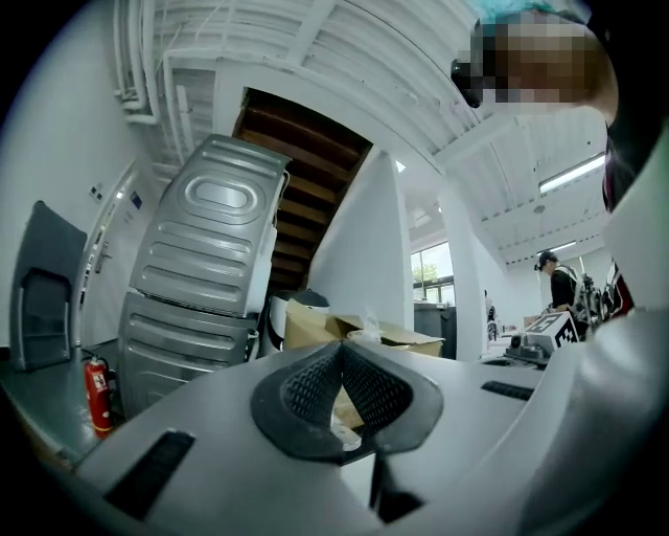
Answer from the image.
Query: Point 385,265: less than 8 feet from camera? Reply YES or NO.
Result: YES
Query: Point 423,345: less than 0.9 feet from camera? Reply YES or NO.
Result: NO
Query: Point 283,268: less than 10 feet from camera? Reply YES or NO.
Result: YES
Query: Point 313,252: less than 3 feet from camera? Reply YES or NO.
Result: NO
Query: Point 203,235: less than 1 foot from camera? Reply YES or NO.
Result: NO
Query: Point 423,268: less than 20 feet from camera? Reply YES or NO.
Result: YES
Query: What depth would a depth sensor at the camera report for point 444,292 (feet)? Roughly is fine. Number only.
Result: 12
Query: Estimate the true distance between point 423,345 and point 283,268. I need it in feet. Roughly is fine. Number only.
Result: 7
